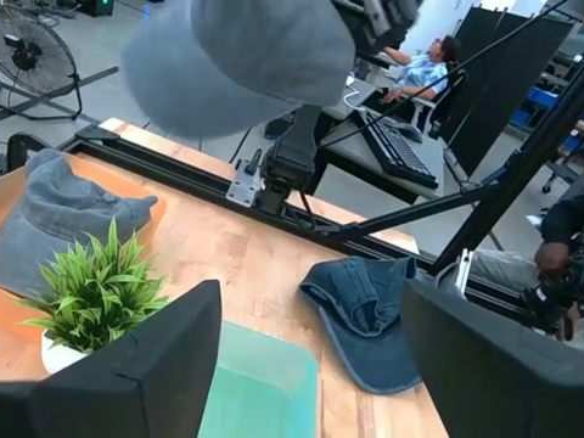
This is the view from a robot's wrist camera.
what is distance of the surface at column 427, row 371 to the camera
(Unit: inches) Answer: 3.6
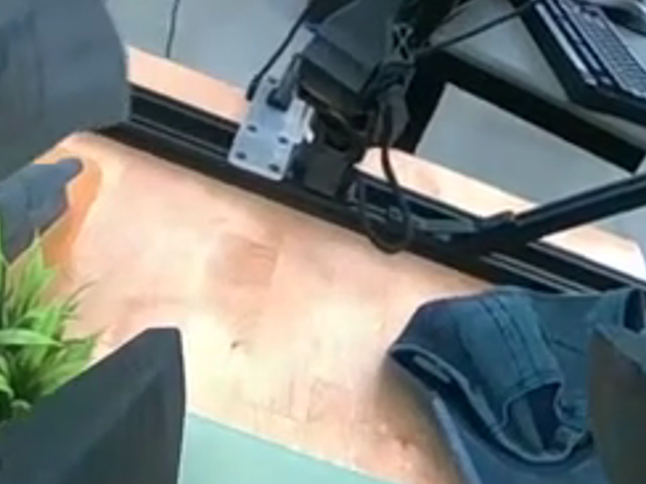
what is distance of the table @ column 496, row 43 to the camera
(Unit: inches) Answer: 44.2
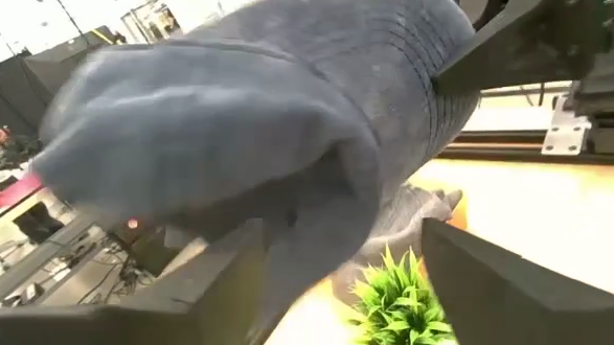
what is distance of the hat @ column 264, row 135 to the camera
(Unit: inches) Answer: 4.7
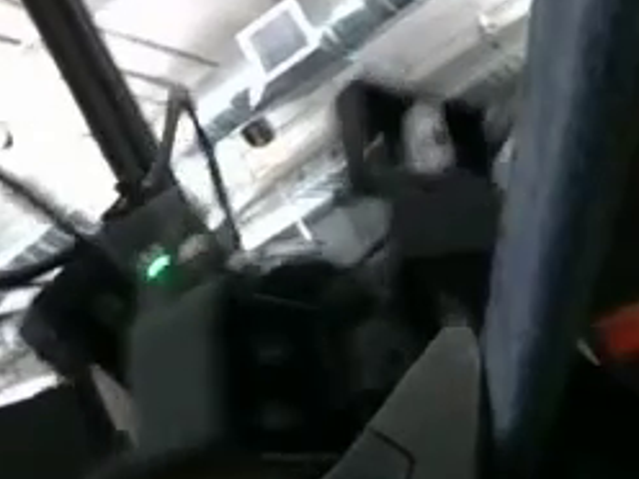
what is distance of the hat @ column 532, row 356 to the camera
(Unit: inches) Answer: 3.1
